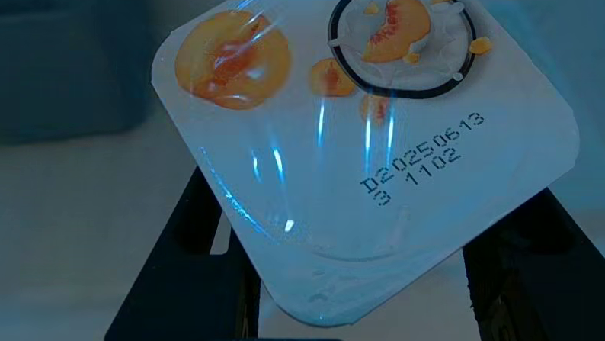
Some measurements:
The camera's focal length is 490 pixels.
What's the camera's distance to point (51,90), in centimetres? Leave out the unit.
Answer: 22.0
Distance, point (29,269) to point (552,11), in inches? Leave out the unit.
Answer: 10.2
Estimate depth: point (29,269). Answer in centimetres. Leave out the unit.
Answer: 20.6
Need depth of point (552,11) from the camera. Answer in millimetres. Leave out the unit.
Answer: 229
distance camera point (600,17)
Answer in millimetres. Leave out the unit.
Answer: 195
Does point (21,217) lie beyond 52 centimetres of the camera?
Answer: No.
